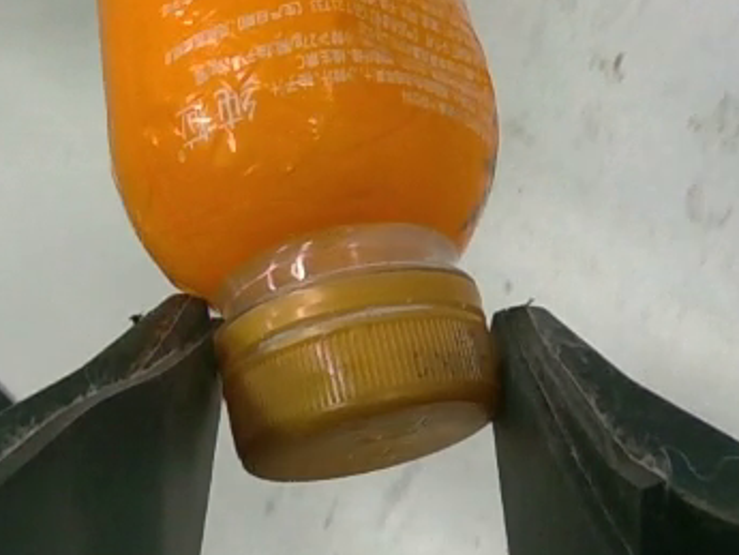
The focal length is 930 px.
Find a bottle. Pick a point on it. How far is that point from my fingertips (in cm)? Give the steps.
Where the fingertips would meet: at (355, 314), depth ~ 14.9 cm
Bottle: at (296, 73), depth ~ 12.8 cm
Forward = object depth - fingertip depth = 12.8 - 14.9 = -2.1 cm
Right of the fingertips ~ -0.8 cm
Down from the fingertips ~ -3.5 cm
Distance = sqrt(forward**2 + right**2 + down**2) = sqrt((-2.1)**2 + (-0.8)**2 + (-3.5)**2) = 4.2 cm
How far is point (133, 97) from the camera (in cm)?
13.7
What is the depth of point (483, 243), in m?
0.488
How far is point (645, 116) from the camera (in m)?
0.471
